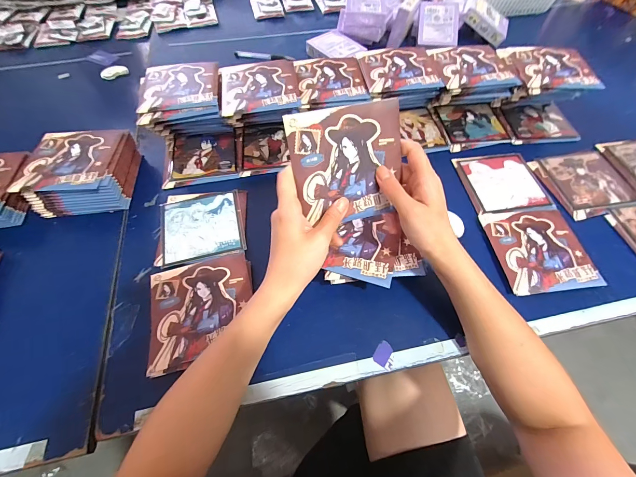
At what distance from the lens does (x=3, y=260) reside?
39.4 cm

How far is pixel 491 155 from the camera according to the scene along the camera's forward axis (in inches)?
19.36

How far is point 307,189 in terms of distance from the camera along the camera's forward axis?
310 millimetres

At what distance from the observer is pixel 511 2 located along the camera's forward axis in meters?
0.743

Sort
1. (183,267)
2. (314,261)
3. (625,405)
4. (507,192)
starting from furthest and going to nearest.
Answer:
(625,405) > (507,192) > (183,267) > (314,261)

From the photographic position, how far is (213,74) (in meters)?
0.485

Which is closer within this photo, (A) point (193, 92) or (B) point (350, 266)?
(B) point (350, 266)

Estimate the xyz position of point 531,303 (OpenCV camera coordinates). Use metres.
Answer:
(0.261, 0.079, 0.360)

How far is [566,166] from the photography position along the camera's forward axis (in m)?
0.475

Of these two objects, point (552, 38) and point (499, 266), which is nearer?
point (499, 266)

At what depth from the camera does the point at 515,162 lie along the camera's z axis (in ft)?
1.585

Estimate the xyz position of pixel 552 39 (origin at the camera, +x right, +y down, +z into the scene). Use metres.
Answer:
(0.685, -0.582, 0.863)

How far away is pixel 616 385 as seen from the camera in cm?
101.3

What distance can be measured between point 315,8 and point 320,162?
0.711 meters

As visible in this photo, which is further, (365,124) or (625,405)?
(625,405)

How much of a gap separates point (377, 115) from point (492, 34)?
608mm

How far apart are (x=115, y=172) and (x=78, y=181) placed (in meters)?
0.045

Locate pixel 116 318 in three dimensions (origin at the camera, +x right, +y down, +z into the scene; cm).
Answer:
(-24.5, 9.7, 35.8)

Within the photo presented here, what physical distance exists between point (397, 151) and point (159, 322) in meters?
0.329

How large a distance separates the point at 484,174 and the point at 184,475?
527mm

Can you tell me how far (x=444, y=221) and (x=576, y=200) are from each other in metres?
0.295

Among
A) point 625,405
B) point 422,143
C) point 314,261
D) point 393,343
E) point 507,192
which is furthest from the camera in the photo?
point 625,405

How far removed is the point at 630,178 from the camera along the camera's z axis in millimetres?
467
